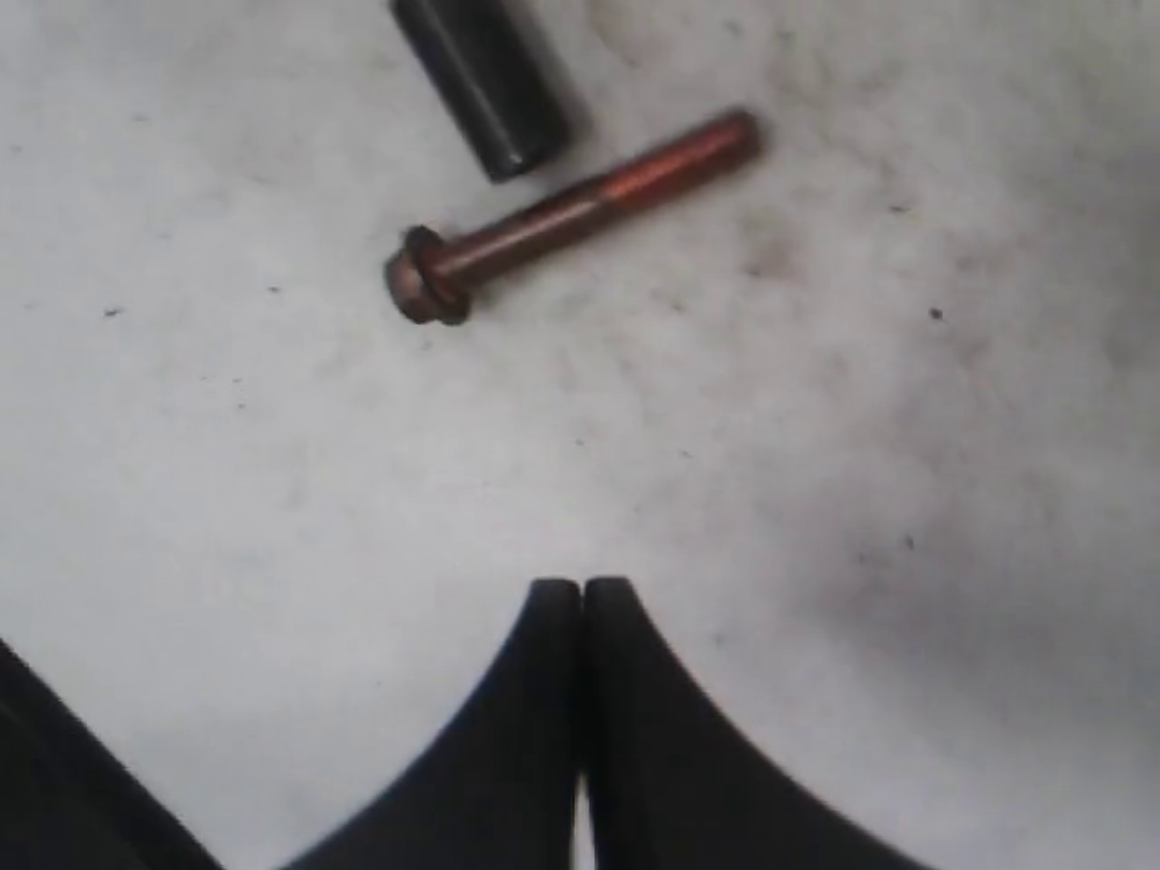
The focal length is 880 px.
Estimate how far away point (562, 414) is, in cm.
18.7
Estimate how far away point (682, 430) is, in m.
0.180
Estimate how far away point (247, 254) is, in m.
0.198
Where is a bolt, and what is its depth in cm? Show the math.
Pixel: (432, 272)
Edge pixels: (390, 292), (749, 160)
Size in the image = sqrt((749 - 390)**2 + (292 - 160)**2) = 382 px
Actual size ~ 7.1 cm
Depth = focal length * actual size / size in the image = 880 * 7.1 / 382 = 16.4 cm
